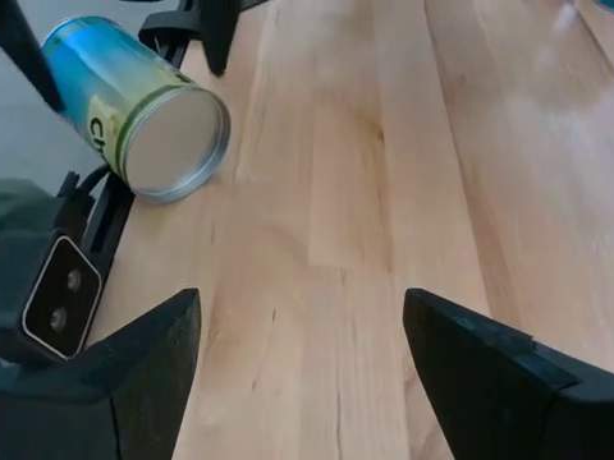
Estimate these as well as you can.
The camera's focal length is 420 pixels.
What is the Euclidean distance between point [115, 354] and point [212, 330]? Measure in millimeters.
about 134 millimeters
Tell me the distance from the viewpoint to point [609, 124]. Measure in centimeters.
about 30.7 centimeters
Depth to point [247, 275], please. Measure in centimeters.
about 21.4 centimeters
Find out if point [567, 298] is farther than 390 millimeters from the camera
no
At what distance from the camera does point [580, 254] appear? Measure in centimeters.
about 24.1 centimeters
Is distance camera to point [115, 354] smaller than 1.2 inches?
no
